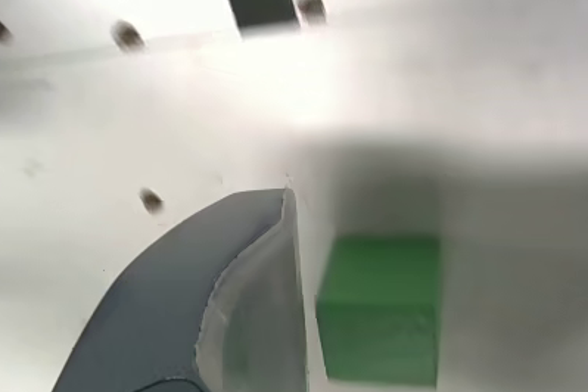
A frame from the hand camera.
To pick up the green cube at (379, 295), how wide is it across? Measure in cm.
~4.0cm
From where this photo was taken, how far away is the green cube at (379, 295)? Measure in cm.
~19.0cm
